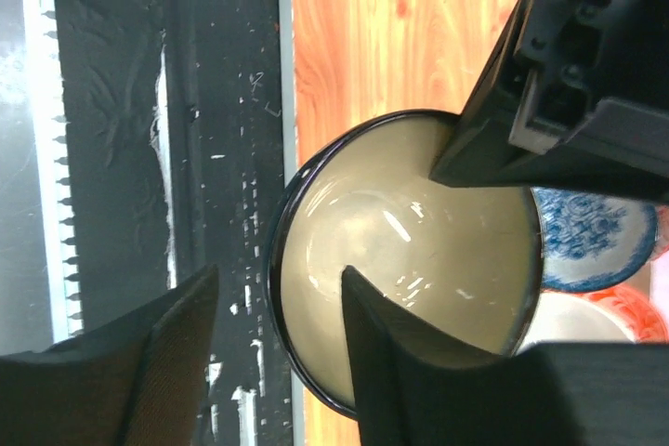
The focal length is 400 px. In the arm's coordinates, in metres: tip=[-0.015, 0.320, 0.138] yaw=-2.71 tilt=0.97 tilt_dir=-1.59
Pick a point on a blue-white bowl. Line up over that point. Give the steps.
Blue-white bowl: pixel (597, 227)
Going straight down, the gripper lands at: (278, 272)
Gap right in the picture ≈ 0.356 m
Gap up in the picture ≈ 0.008 m
Picture right, in the arm's axes = (cos(yaw), sin(yaw)) = (cos(-2.71), sin(-2.71)) = (-0.908, -0.418)
Picture up, in the arm's axes = (-sin(yaw), cos(yaw)) = (0.418, -0.908)
Move = gap right × picture right + gap up × picture up = 0.356 × (-0.908, -0.418) + 0.008 × (0.418, -0.908) = (-0.320, -0.156) m
New position = tip + move = (-0.015, 0.320) + (-0.320, -0.156) = (-0.335, 0.164) m
Length of the move = √((-0.320)² + (-0.156)²) = 0.356 m
Already lined up (within 0.02 m)? 0.356 ≥ 0.02, so no
